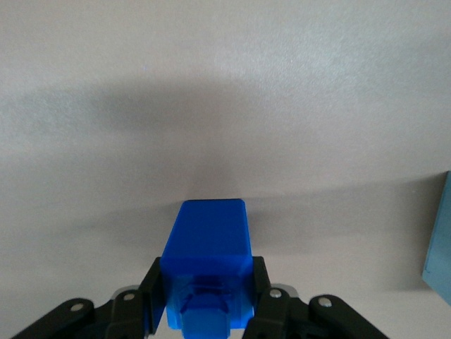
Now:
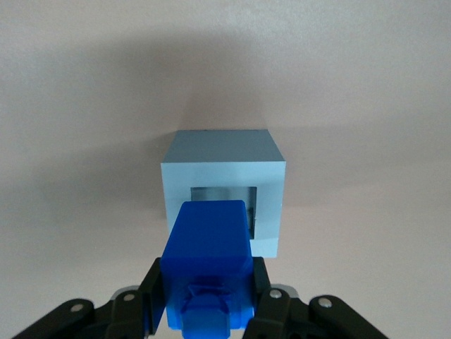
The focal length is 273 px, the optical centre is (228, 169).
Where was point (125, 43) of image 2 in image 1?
[407, 61]
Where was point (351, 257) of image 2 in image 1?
out of view
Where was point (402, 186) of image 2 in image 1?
out of view
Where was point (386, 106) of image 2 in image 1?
out of view
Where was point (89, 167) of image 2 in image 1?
[308, 222]
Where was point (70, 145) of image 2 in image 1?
[293, 192]
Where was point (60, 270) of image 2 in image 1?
out of view
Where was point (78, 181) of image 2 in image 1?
[287, 241]
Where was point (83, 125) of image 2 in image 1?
[318, 166]
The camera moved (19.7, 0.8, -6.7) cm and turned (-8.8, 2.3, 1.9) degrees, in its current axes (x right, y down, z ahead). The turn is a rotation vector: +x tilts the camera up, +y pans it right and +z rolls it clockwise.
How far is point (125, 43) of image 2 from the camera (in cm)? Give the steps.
Same point in image 1: (407, 61)
Lens distortion: small
Without the rotation = (407, 61) rotated by (8.8, -2.3, -1.9) degrees = (400, 6)
Disparity in x = 400 - 125 = 275 px
Pixels from centre = 400 - 228 = 172 px
Depth = (focal length * move right - pixels from centre * move ahead) / disparity = (273 * 19.7 - 172 * (-6.7)) / 275 = (5378.1 - (-1152.4)) / 275 = 6530.5 / 275 = 23.7 cm
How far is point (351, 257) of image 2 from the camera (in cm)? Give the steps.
Same point in image 1: out of view, so can't triangulate
Estimated depth ~ 34.0 cm
